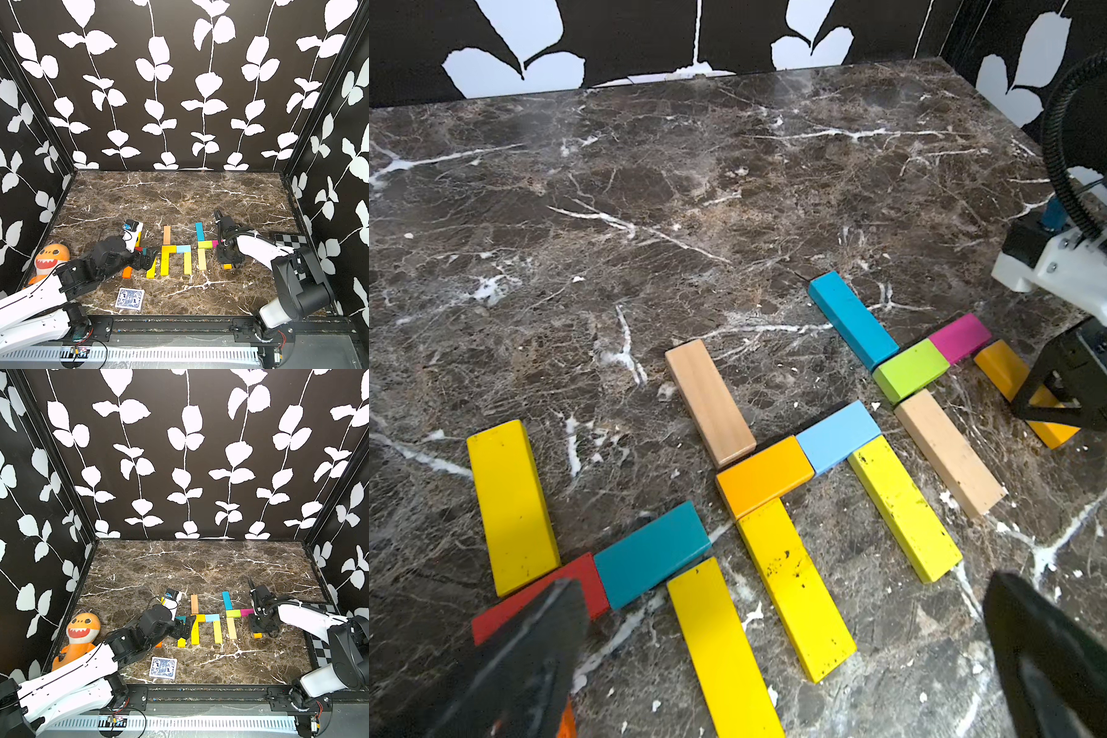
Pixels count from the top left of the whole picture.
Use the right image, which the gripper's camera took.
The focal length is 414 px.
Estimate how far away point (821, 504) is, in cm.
28.3
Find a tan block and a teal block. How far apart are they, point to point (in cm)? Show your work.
Tan block: at (948, 453), depth ≈ 30.7 cm
Teal block: at (853, 317), depth ≈ 35.3 cm
Difference in the image plane ≈ 11.7 cm
Depth difference = 35.3 - 30.7 = 4.6 cm
Distance = sqrt(difference in the image plane^2 + depth difference^2) = sqrt(11.7^2 + 4.6^2) = 12.6 cm
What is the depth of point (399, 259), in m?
0.32
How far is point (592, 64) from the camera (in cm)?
49.0
